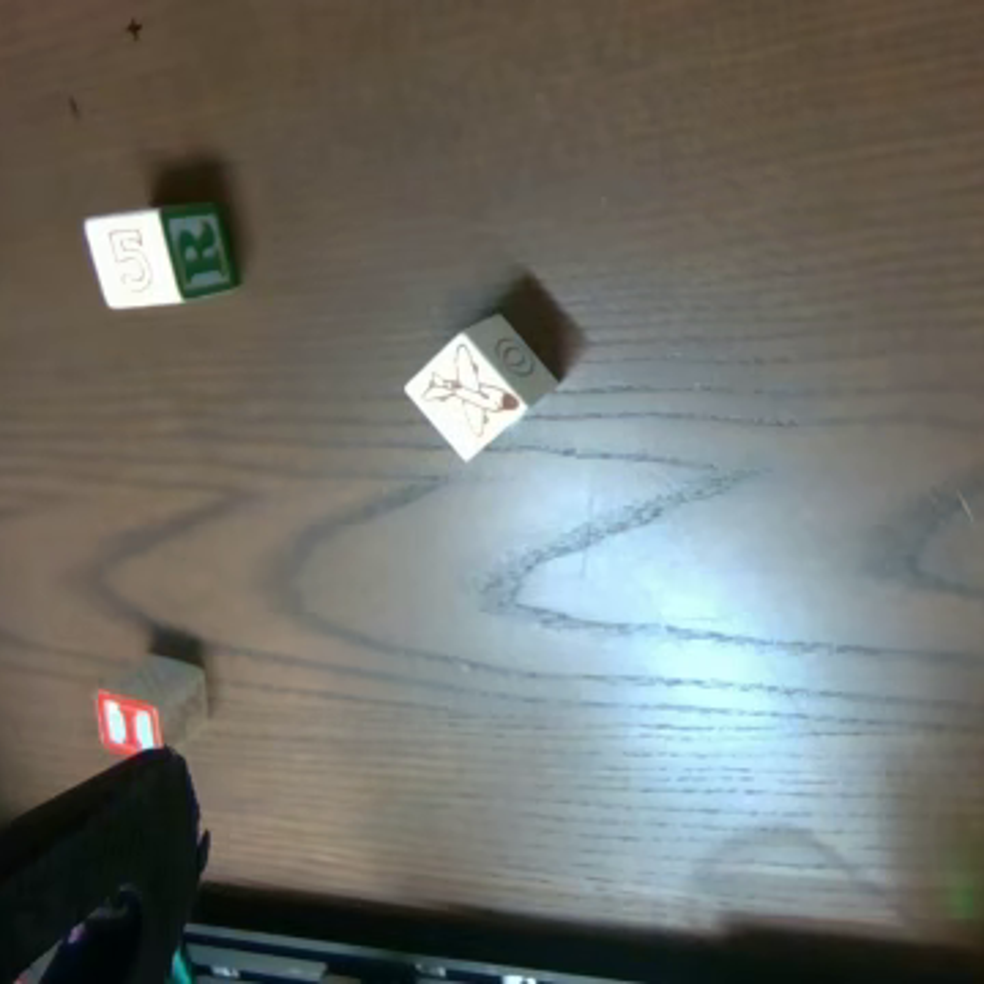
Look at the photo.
**Question:** The red-faced cube at (151, 706) on the left side of the tool? Answer yes or no.
**Answer:** Yes

**Question:** how far ahead along the gripper direction is the red-faced cube at (151, 706)
(Unit: centimeters) No need to be exact.
**Answer:** That'd be 21 cm.

